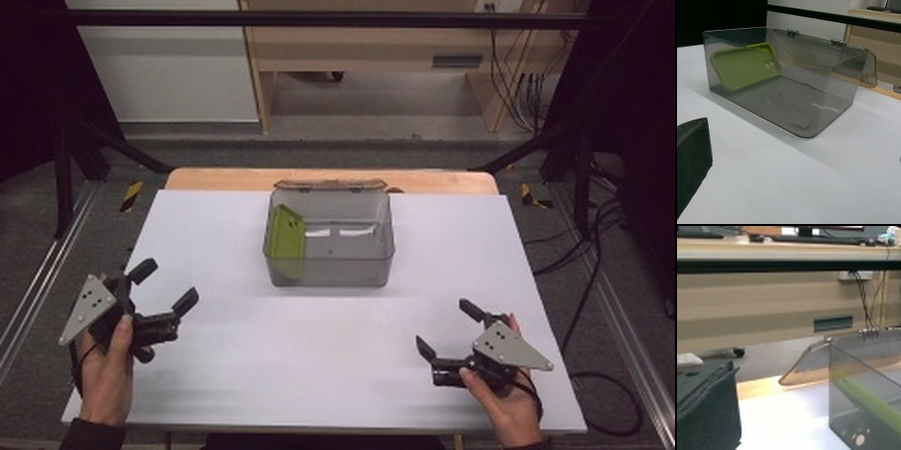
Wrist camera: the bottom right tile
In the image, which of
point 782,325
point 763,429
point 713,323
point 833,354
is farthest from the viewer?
point 782,325

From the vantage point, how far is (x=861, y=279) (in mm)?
1679

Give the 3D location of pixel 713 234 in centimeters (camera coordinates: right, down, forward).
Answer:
(-31.7, -45.1, 165.4)

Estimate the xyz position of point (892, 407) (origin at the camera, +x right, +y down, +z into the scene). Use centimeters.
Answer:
(8.1, 5.5, 26.5)

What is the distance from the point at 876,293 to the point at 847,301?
0.169m

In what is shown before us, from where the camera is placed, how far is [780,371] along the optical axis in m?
2.096

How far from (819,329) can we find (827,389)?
1234 millimetres

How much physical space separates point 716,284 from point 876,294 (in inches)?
29.95

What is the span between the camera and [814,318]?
1666 millimetres

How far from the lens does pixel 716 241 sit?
1.533m

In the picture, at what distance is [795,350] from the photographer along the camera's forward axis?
2.439 metres

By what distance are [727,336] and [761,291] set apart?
0.776 ft

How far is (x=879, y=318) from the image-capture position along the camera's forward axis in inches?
70.62

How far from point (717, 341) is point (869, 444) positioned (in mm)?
1293

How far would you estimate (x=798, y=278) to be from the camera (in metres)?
1.565

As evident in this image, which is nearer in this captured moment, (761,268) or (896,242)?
(761,268)

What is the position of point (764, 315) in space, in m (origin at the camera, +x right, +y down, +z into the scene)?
(-0.095, -0.097, 1.576)

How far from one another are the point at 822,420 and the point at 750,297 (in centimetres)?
117.0

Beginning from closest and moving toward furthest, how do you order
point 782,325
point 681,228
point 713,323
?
point 713,323 → point 782,325 → point 681,228

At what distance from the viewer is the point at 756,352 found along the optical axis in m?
2.426

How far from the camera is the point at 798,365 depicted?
1.440ft

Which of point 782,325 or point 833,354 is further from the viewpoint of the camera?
point 782,325

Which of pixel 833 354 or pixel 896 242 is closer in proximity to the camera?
pixel 833 354
